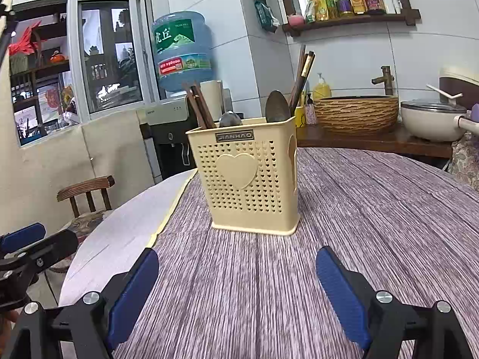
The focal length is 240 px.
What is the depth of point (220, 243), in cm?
32.5
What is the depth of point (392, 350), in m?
0.044
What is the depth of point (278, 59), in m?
1.093
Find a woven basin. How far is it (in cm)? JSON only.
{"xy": [345, 114], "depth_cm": 76.6}
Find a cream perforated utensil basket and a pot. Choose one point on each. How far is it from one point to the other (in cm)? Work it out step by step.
Cream perforated utensil basket: pixel (247, 167), depth ≈ 29.5 cm
Pot: pixel (430, 117), depth ≈ 53.9 cm
Offset in the image plane ≈ 64.1 cm
Depth offset = 53.9 − 29.5 = 24.4 cm
Total distance = √(offset in the image plane² + depth offset²) = √(64.1² + 24.4²) = 68.6 cm
